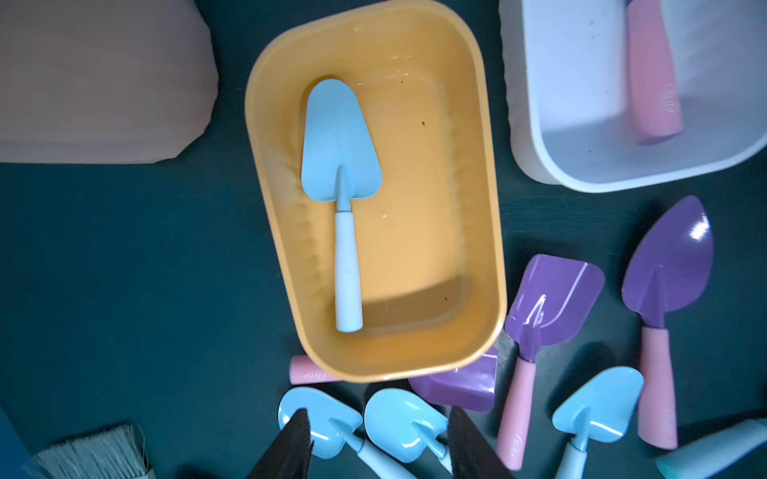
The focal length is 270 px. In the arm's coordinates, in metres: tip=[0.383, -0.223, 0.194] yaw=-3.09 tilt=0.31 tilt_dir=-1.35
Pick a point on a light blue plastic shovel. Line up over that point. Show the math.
Light blue plastic shovel: pixel (342, 177)
Going straight down, the gripper lands at: (389, 273)
Gap right in the picture: about -0.043 m
Gap up in the picture: about 0.087 m
Picture right, in the arm's axes = (cos(yaw), sin(yaw)) = (cos(-3.09), sin(-3.09)) = (-0.999, -0.052)
Picture up, in the arm's axes = (-sin(yaw), cos(yaw)) = (0.052, -0.999)
Move = gap right * picture right + gap up * picture up = -0.043 * (-0.999, -0.052) + 0.087 * (0.052, -0.999) = (0.047, -0.085) m
New position = tip + move = (0.383, -0.223) + (0.047, -0.085) = (0.430, -0.308) m
Distance to move = sqrt(0.047^2 + (-0.085)^2) = 0.097 m
Lined up to begin with (within 0.02 m)? 0.097 >= 0.02, so no
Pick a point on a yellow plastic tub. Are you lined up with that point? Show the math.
Yellow plastic tub: pixel (400, 48)
Going straight down, the gripper lands at: (389, 273)
Gap right in the picture: about 0.010 m
Gap up in the picture: about 0.175 m
Picture right, in the arm's axes = (cos(yaw), sin(yaw)) = (cos(-3.09), sin(-3.09)) = (-0.999, -0.052)
Picture up, in the arm's axes = (-sin(yaw), cos(yaw)) = (0.052, -0.999)
Move = gap right * picture right + gap up * picture up = 0.010 * (-0.999, -0.052) + 0.175 * (0.052, -0.999) = (-0.001, -0.175) m
New position = tip + move = (0.383, -0.223) + (-0.001, -0.175) = (0.382, -0.398) m
Distance to move = sqrt((-0.001)^2 + (-0.175)^2) = 0.175 m
Lined up (within 0.02 m)? 0.175 >= 0.02, so no
